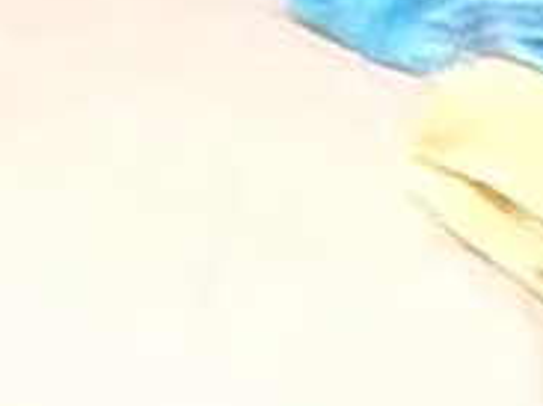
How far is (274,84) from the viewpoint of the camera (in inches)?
47.16

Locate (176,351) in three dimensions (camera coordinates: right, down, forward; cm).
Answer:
(-5.7, 9.0, 115.0)

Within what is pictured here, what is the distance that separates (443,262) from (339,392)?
106mm

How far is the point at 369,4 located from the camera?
46.22 inches

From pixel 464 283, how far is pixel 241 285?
0.170 metres

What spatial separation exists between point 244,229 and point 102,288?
0.104m

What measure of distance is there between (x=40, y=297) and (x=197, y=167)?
5.03 inches

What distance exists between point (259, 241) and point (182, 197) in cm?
7.5

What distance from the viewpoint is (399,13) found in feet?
3.784

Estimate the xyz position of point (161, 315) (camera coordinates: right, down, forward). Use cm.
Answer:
(-6.7, 6.9, 115.9)

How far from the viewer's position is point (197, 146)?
3.944 feet

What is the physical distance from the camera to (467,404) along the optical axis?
1.014 meters

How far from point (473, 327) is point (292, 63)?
0.261m

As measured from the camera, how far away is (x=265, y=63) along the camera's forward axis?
121.7cm

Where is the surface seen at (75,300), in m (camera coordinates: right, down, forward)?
(-0.122, 0.061, 1.188)

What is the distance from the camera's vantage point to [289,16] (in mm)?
1222

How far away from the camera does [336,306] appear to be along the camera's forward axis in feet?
3.581

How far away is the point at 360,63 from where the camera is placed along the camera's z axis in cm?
116.3
